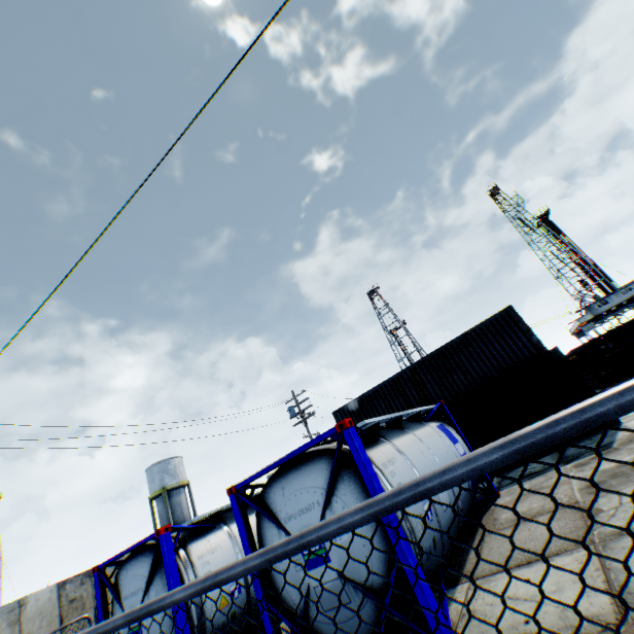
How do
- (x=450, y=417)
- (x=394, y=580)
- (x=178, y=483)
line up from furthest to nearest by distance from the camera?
(x=178, y=483)
(x=450, y=417)
(x=394, y=580)

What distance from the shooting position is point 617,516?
522 centimetres

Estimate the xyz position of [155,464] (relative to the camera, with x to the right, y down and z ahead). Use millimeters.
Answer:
(-18630, 17353, 38504)

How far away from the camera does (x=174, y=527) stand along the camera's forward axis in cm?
742

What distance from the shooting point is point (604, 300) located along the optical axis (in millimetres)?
46838

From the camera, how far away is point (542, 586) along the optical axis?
4.42 m

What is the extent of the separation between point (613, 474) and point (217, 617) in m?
8.93

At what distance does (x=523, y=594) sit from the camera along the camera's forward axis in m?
4.46

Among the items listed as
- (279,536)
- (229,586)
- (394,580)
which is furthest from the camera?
(229,586)

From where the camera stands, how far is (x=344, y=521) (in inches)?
46.7

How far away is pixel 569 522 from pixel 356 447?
4.29 m

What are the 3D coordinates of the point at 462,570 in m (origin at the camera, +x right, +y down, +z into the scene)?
(2.69, 4.72, 6.06)

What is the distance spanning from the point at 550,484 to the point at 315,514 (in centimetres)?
680

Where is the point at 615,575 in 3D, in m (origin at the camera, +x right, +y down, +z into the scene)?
(3.59, 3.13, 3.92)

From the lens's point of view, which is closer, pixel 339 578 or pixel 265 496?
pixel 339 578

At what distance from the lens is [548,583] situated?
4.43 m

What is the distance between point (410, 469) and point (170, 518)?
39.5 metres

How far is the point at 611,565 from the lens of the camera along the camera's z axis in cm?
413

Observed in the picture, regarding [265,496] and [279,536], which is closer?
[279,536]

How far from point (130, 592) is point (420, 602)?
676 centimetres

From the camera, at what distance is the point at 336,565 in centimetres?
493

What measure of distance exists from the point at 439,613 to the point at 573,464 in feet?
23.6

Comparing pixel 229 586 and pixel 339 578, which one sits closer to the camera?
pixel 339 578
